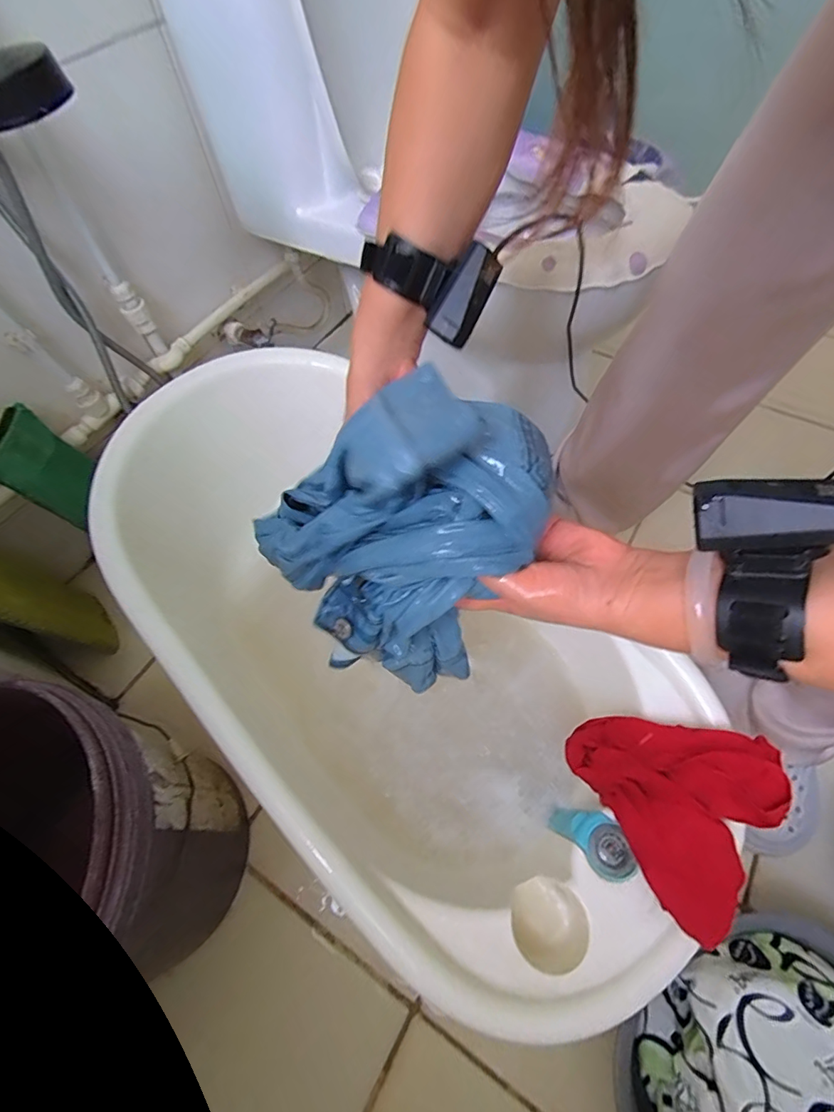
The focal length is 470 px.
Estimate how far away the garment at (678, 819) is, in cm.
46.6
